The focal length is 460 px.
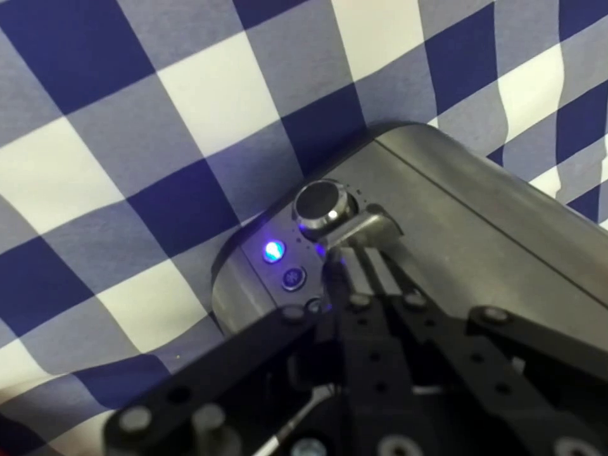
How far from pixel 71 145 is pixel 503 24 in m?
0.225

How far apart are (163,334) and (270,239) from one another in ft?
0.338

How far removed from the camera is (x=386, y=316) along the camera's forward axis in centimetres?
12.8

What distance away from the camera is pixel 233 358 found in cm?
10.4

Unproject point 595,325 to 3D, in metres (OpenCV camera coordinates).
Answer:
(0.081, 0.027, 0.136)

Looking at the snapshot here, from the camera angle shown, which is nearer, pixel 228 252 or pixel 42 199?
pixel 42 199

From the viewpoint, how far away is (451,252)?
6.58 inches

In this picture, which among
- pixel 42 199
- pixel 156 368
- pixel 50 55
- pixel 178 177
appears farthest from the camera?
pixel 156 368

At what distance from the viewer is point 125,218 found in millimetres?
219

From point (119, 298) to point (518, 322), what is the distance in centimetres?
19.2

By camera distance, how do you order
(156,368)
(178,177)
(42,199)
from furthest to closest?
1. (156,368)
2. (178,177)
3. (42,199)

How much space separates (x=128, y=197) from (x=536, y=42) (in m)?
0.236

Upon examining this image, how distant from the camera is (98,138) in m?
0.195

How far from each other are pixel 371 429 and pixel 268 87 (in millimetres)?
172

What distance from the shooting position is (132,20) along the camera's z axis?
0.178 m

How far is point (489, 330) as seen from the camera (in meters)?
0.121

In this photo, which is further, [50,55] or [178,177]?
[178,177]

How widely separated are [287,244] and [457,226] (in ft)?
0.229

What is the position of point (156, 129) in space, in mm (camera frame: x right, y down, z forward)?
(-66, -44, 204)

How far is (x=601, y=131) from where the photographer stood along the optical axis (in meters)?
0.331

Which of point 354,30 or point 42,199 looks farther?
point 354,30

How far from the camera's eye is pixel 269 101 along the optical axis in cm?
22.0

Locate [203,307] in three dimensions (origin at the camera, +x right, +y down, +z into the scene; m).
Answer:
(-0.059, 0.046, 0.267)
